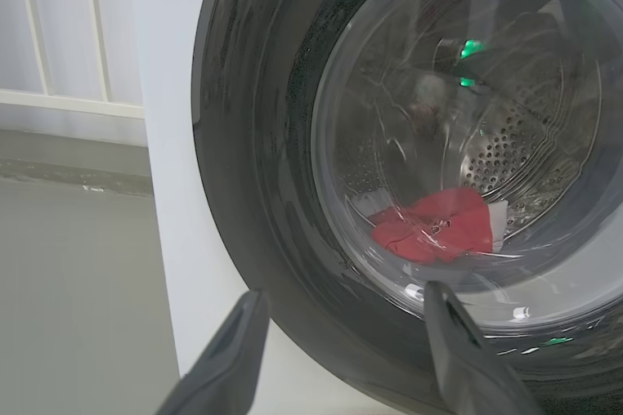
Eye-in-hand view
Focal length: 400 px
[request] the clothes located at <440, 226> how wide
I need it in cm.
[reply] 6.7 cm
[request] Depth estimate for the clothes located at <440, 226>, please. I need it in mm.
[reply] 425 mm
